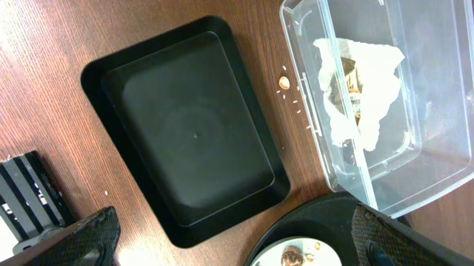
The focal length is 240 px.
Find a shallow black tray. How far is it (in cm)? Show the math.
Position in the image: (168, 89)
Edge pixels: (149, 40), (224, 229)
Size in pixels = sqrt((224 - 149)^2 + (229 - 40)^2) = 203 px
True size: about 28.3 cm
Depth = focal length * true size / size in pixels = 240 * 28.3 / 203 = 33.5 cm
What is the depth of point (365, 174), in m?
0.296
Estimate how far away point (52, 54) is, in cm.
29.5
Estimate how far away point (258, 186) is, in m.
0.383
